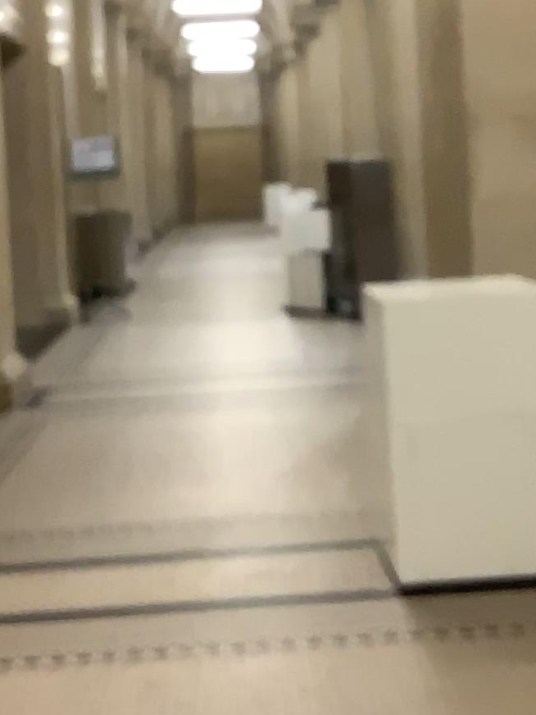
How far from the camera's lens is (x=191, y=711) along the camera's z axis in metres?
3.72

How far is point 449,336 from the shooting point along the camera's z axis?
451cm

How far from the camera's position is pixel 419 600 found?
449cm

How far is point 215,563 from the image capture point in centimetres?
495
